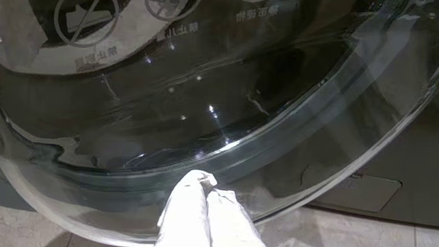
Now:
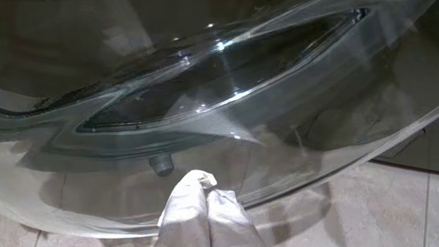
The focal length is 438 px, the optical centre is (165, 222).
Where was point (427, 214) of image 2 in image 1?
out of view
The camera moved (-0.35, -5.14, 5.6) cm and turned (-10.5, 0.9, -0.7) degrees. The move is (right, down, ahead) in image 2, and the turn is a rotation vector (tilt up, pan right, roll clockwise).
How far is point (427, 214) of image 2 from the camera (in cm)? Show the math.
In image 1: out of view, so can't triangulate
Estimated depth ≈ 77.3 cm
